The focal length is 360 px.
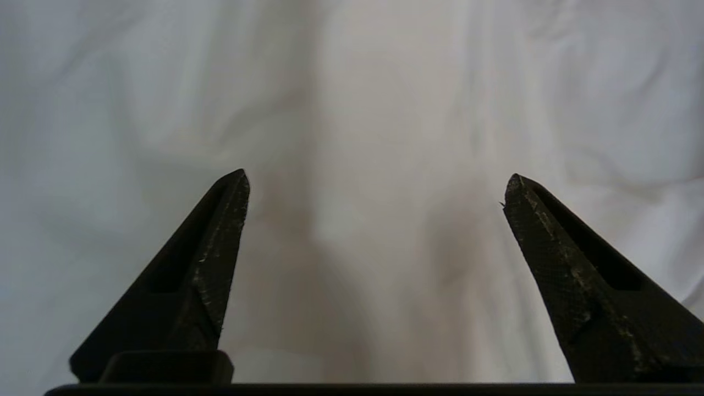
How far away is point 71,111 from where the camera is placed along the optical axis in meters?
0.256

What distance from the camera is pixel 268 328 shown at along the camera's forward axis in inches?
9.89

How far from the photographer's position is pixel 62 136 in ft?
0.820

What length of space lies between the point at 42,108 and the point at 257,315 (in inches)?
8.31

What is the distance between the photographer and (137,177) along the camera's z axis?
0.844 feet

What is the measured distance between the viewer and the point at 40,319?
224 mm

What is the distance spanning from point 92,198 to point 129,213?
1.04 inches

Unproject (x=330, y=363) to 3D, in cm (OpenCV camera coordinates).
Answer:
(-1.6, 11.5, 25.1)

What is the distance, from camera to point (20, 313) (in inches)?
8.76

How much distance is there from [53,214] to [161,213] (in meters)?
0.066

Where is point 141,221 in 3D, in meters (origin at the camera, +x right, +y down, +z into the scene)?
(-0.149, 0.014, 0.250)

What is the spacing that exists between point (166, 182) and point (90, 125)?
2.68 inches

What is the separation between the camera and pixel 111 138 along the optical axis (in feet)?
0.851

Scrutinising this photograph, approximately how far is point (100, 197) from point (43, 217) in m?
0.035

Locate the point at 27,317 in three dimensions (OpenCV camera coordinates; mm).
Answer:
(-204, 73, 223)

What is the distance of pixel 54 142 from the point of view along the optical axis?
0.247 metres

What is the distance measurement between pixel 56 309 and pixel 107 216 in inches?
2.55

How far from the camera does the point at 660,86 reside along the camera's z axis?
0.350 metres
